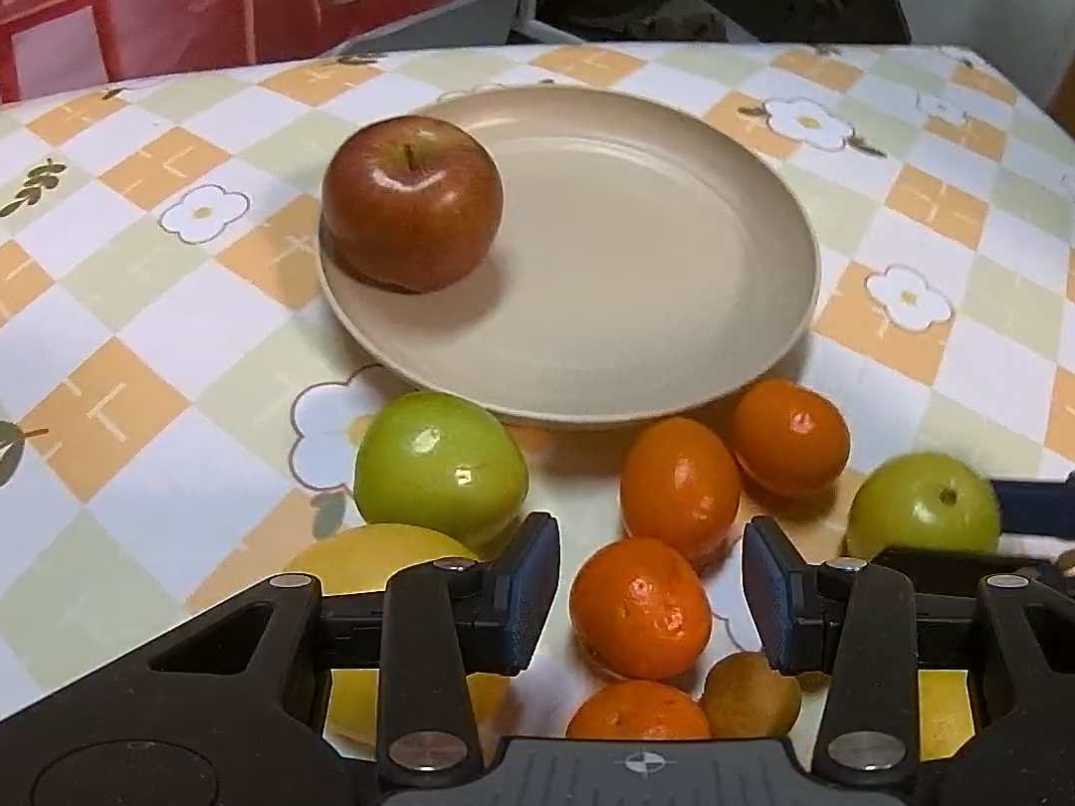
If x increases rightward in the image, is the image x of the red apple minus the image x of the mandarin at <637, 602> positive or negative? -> negative
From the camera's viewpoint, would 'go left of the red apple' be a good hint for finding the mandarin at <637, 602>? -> no
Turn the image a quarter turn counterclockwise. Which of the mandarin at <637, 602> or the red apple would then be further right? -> the mandarin
